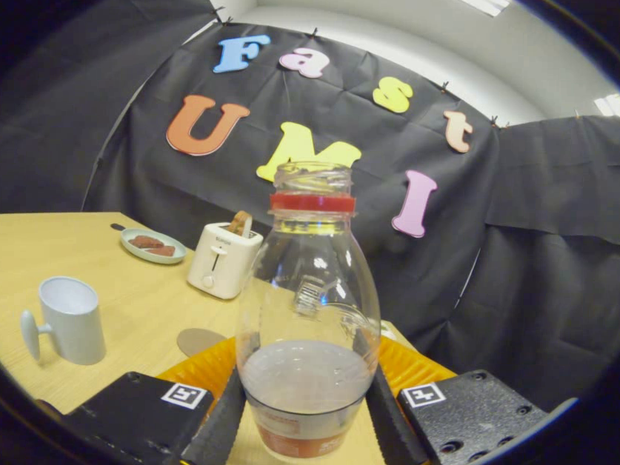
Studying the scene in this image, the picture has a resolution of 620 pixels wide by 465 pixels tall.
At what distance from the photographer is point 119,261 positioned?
1.361ft

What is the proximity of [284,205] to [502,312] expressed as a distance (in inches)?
43.62

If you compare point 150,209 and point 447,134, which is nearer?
point 150,209

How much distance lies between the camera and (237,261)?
1.642 ft

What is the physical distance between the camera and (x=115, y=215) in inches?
27.30

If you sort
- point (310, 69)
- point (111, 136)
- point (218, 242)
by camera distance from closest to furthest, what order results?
1. point (218, 242)
2. point (111, 136)
3. point (310, 69)

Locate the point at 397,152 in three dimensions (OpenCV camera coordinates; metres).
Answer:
(0.367, -0.383, 0.925)

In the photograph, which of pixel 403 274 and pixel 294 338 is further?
pixel 403 274

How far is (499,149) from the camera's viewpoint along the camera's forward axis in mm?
996

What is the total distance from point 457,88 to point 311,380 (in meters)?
1.71

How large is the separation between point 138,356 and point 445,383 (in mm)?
308

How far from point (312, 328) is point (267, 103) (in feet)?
3.38

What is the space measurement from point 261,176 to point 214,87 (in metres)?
0.55

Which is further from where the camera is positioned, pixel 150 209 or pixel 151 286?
pixel 150 209

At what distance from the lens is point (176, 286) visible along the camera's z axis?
0.44 meters

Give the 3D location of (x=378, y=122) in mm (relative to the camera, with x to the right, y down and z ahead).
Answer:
(299, -545, 922)

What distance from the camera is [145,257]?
1.579 ft

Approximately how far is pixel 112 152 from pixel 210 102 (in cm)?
50.5

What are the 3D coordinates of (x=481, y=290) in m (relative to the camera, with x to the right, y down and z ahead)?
(0.776, 0.296, 0.872)

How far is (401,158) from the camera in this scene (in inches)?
36.40

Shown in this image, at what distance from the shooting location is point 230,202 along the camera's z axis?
2.719 ft

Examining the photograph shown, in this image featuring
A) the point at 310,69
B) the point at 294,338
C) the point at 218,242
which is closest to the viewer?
the point at 294,338

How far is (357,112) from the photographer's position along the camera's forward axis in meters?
0.91
